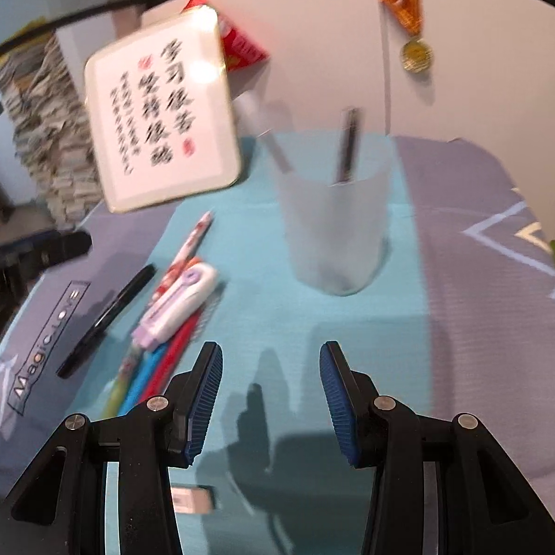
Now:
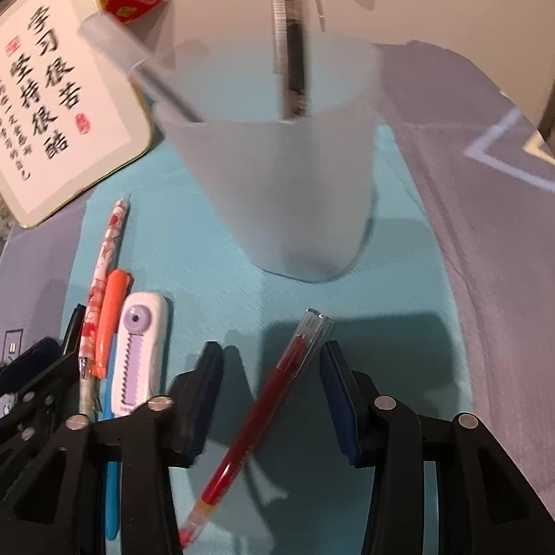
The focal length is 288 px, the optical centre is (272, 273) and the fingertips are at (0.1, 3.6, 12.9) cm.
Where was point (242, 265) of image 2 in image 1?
[287, 276]
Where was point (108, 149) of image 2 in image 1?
[202, 174]
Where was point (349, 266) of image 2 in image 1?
[359, 290]
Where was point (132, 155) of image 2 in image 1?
[220, 184]
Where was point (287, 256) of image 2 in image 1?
[319, 274]
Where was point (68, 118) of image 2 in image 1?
[178, 139]
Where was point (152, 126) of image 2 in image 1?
[241, 168]
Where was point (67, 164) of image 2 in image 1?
[166, 174]
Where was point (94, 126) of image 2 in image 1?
[196, 152]
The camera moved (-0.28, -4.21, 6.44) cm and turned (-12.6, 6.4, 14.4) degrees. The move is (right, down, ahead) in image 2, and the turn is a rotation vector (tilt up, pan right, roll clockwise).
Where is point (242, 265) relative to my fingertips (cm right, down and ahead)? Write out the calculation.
In image 1: (287, 276)
Lens distortion: small
Corrected for the turn = (287, 276) rotated by (12.6, -6.4, -14.4) degrees = (247, 213)
Disparity in y = 213 - 265 = -52 px
Pixels from centre = 213 - 273 = -60 px
Depth = (focal length * move down - pixels from centre * move ahead) / disparity = (288 * (-4.21) - (-60) * 6.44) / (-52) = (-1212.48 - (-386.4)) / (-52) = -826.08 / (-52) = 15.9 cm
Right of the camera = (x - centre x) * depth / focal length = (242 - 272) * 15.9 / 288 = -1.7 cm
Down from the camera = (y - centre y) * depth / focal length = (265 - 273) * 15.9 / 288 = -0.4 cm
From the fingertips = (right, down, depth) - fingertips = (-1.7, -0.4, 15.9) - (0.1, 3.6, 12.9) = (-1.8, -4.0, 3.0) cm
Between the fingers? no
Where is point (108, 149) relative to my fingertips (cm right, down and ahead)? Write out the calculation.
In image 1: (202, 174)
Lens distortion: too large to triangulate
Depth ≈ 20.8 cm
Right of the camera ≈ -14.6 cm
Down from the camera ≈ -11.1 cm
From the fingertips = (right, down, depth) - fingertips = (-14.6, -11.1, 20.8) - (0.1, 3.6, 12.9) = (-14.7, -14.7, 7.9) cm
Between the fingers? no
